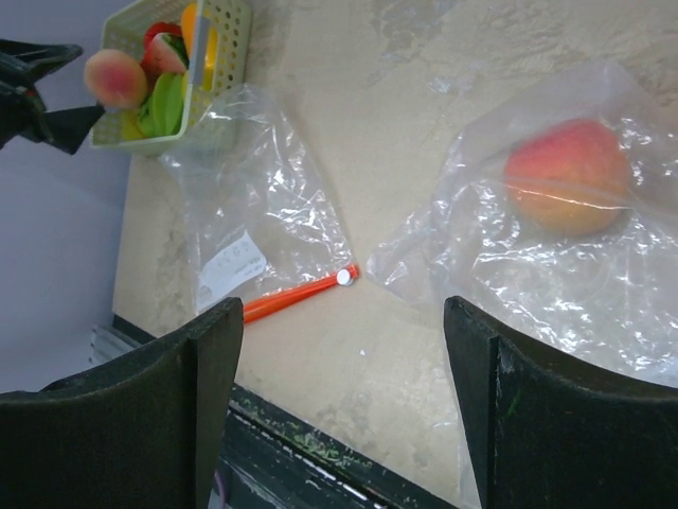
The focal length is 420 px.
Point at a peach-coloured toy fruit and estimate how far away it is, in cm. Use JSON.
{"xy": [113, 76], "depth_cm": 56.6}
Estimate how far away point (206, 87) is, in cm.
51.1
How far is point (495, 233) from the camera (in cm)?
33.6
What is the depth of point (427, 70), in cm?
38.3
